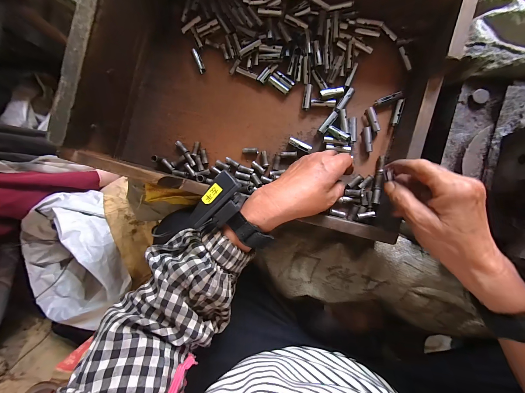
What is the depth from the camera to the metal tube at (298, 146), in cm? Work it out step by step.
Edge pixels: (288, 140), (311, 150)
Actual span parallel to the image plane ≈ 3.9 cm
Apparent span = √((311 - 288)² + (150 - 140)²) = 25 px
Focal length ≈ 220 px
Depth = focal length · actual span / apparent span = 220 · 3.9 / 25 = 34.3 cm
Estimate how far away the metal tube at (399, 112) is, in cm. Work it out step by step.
Edge pixels: (401, 99), (394, 126)
Actual span parallel to the image plane ≈ 4.2 cm
Apparent span = √((401 - 394)² + (126 - 99)²) = 28 px
Depth = focal length · actual span / apparent span = 220 · 4.2 / 28 = 33.0 cm
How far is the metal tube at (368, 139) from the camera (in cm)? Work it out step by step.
Edge pixels: (366, 126), (369, 153)
Actual span parallel to the image plane ≈ 4.0 cm
Apparent span = √((369 - 366)² + (153 - 126)²) = 27 px
Depth = focal length · actual span / apparent span = 220 · 4.0 / 27 = 32.6 cm
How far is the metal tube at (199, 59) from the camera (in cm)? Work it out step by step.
Edge pixels: (193, 48), (204, 73)
Actual span parallel to the image plane ≈ 4.6 cm
Apparent span = √((204 - 193)² + (73 - 48)²) = 27 px
Depth = focal length · actual span / apparent span = 220 · 4.6 / 27 = 37.5 cm
